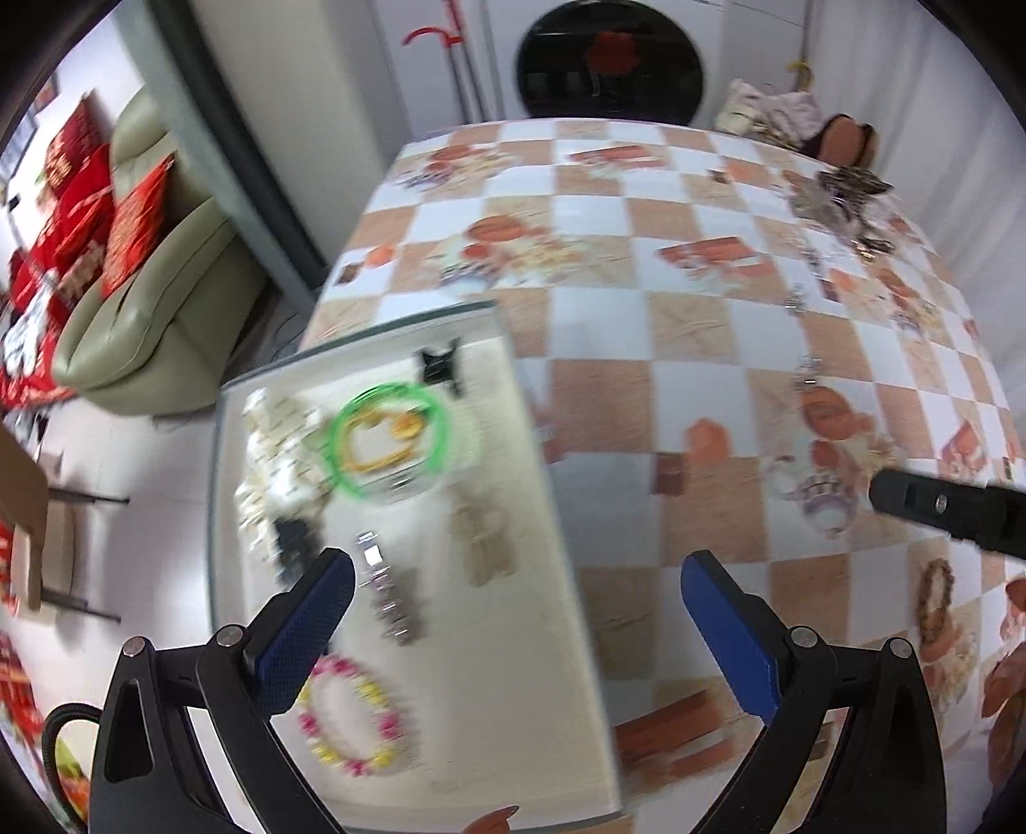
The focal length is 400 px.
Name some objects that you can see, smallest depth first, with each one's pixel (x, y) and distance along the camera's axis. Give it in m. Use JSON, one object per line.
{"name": "pink and yellow bracelet", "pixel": [388, 723], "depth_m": 0.163}
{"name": "white tray", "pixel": [497, 694], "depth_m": 0.170}
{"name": "silver hair clip", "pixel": [390, 607], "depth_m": 0.186}
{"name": "green bangle", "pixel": [437, 414], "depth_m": 0.225}
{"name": "silver hair clip", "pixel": [809, 368], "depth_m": 0.226}
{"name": "gold bracelet", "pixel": [409, 425], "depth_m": 0.228}
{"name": "silver hair clip", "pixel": [795, 304], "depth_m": 0.249}

